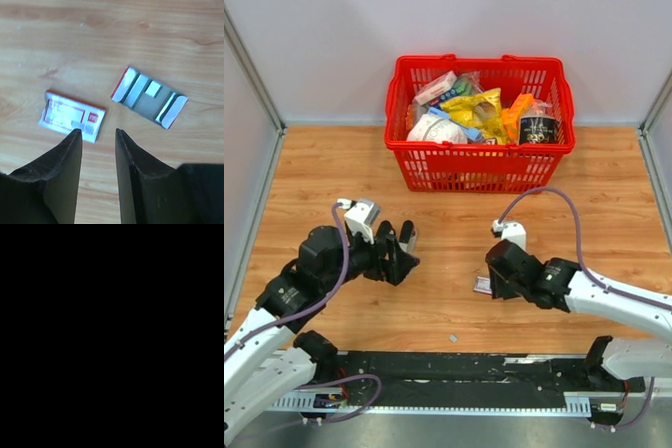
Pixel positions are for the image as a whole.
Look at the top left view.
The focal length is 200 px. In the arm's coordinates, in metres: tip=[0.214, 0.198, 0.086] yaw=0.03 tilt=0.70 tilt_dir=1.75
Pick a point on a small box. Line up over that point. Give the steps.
Small box: at (72, 116)
Where the gripper would land: (107, 113)
Error right in the picture ≈ -0.036 m
Error up in the picture ≈ -0.001 m
Picture right, in the arm's axes = (cos(yaw), sin(yaw)) = (cos(0.03), sin(0.03)) = (1.000, 0.030)
Picture up, in the arm's axes = (-sin(yaw), cos(yaw)) = (-0.030, 1.000)
Move = error right × picture right + error up × picture up = -0.036 × (1.000, 0.030) + (-0.001) × (-0.030, 1.000) = (-0.036, -0.002) m
New position = tip + move = (0.214, 0.198) + (-0.036, -0.002) = (0.178, 0.196) m
Distance to move = √((-0.036)² + (-0.002)²) = 0.036 m
Already lined up (within 0.02 m)? 0.036 ≥ 0.02, so no
